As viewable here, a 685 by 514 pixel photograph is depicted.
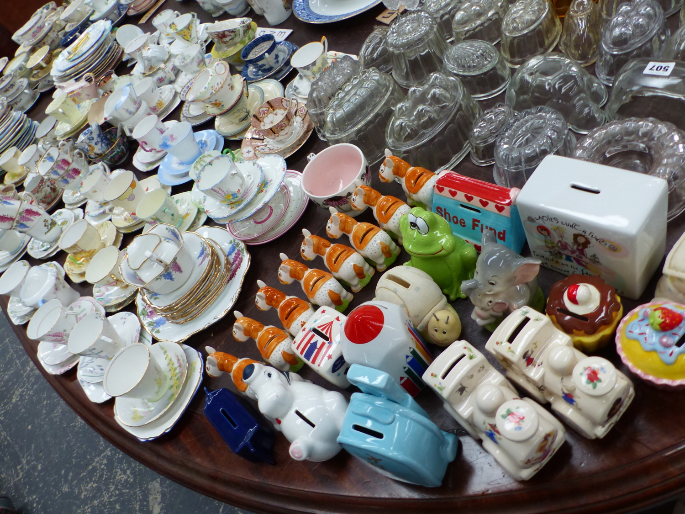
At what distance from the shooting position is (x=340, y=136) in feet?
4.20

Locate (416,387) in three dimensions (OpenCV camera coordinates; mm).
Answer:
(134, 234, 862)

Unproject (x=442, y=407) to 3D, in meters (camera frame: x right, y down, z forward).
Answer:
(0.18, 0.27, 0.85)

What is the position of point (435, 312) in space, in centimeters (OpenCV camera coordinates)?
(17, 10, 89)

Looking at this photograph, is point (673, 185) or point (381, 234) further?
point (381, 234)

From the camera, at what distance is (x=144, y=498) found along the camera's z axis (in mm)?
1771

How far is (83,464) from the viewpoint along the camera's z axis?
1.95 m

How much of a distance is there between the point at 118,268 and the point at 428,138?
3.25 ft

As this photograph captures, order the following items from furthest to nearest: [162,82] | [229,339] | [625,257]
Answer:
[162,82]
[229,339]
[625,257]

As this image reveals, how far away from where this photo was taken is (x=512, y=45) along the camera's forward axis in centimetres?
123

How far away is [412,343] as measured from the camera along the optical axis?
827mm

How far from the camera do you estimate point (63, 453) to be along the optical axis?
2.02m

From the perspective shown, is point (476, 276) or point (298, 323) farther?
point (298, 323)

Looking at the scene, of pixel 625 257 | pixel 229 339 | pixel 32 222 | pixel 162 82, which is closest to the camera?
pixel 625 257

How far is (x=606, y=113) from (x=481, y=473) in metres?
0.78

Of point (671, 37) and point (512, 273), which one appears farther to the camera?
point (671, 37)

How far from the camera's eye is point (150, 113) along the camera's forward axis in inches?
74.4

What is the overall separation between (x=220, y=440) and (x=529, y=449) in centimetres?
65

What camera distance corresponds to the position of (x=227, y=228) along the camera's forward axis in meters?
1.39

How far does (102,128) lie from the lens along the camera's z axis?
6.61ft

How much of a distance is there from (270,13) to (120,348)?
144cm

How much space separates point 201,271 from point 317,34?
3.58 ft

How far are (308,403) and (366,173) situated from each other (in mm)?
571
